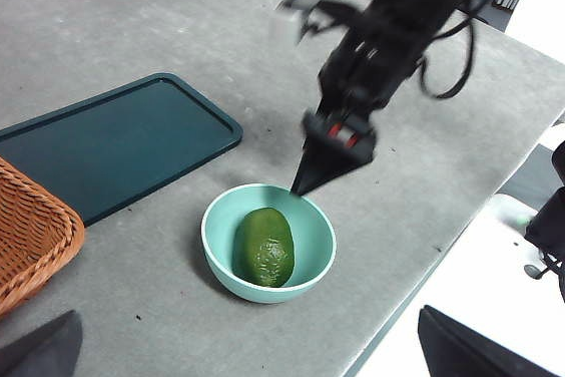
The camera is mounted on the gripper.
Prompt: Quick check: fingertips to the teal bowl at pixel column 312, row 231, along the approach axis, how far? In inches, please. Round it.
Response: 12 in.

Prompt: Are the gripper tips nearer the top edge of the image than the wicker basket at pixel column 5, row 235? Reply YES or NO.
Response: NO.

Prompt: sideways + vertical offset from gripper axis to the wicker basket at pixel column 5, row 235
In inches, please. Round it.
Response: Left: 9 in; down: 4 in.

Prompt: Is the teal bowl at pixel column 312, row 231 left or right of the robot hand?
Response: Right.

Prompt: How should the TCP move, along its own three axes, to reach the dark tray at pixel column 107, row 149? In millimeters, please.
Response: Left: 164 mm; down: 44 mm; forward: 400 mm.

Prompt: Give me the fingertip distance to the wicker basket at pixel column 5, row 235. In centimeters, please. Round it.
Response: 37 cm.

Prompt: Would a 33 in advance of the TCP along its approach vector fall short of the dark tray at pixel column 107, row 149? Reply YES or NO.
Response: NO.

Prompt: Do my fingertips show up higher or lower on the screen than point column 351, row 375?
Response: Higher.

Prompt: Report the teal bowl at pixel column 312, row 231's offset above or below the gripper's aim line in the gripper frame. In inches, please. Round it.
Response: Down: 4 in.

